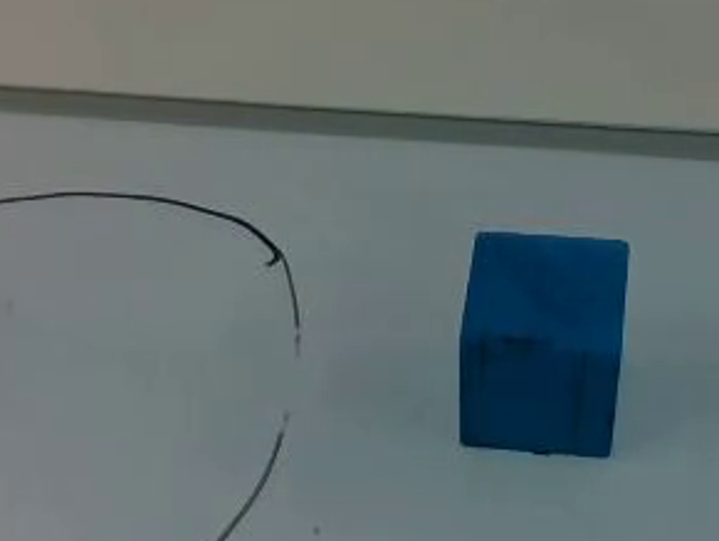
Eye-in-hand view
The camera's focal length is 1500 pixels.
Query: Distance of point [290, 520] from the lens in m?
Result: ~0.465 m
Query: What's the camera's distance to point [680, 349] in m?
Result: ~0.505 m
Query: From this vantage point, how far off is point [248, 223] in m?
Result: ~0.569 m
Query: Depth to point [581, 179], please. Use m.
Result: ~0.573 m
